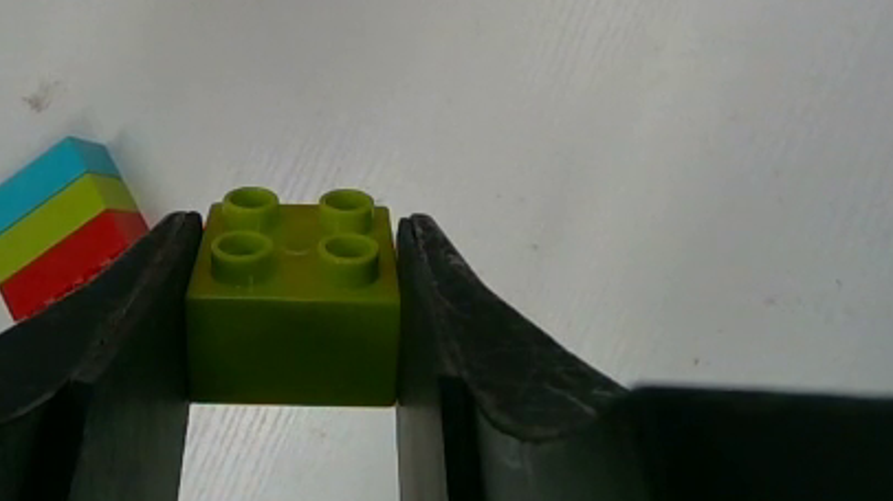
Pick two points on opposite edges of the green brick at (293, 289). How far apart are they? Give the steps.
Actual span ≈ 3.2 cm
Edge pixels: (293, 205), (293, 405)
Apparent span = 405 - 205 = 200 px
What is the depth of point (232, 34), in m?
0.401
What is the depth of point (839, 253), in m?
0.319
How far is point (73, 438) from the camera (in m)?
0.073
